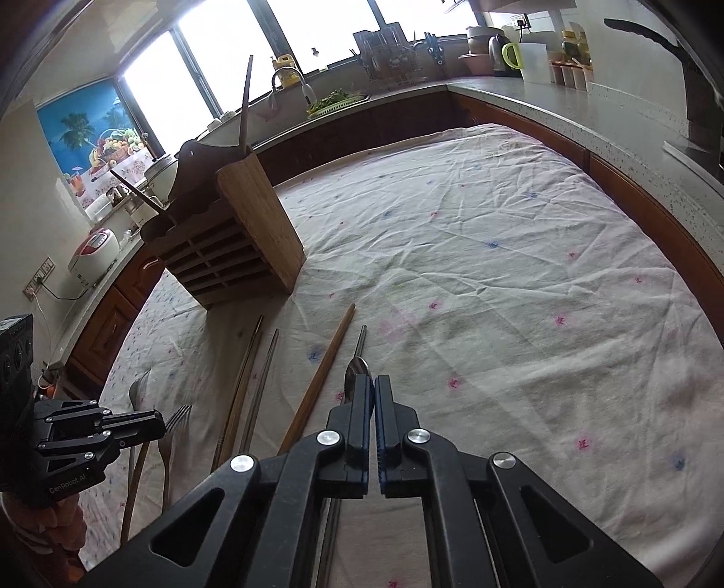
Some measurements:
Q: distance camera the tabletop at <497, 271>
[cm]
(Use "can't see it" if it's out of view.)
A: 19.9 centimetres
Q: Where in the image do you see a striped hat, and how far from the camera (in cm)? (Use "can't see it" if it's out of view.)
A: can't see it
